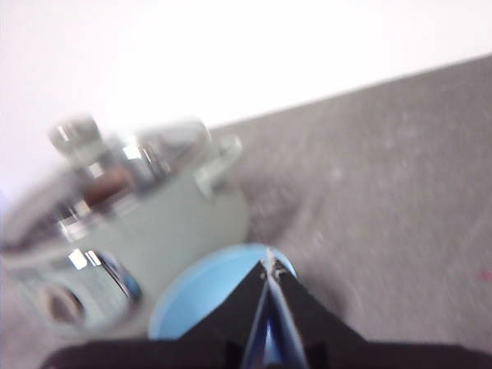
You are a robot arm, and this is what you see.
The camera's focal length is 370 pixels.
* **alignment offset from the gripper's centerline to the blue plate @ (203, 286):** left: 5.9 centimeters / down: 12.4 centimeters
* **the blue plate depth along approach from fingertips:** 16.8 centimeters
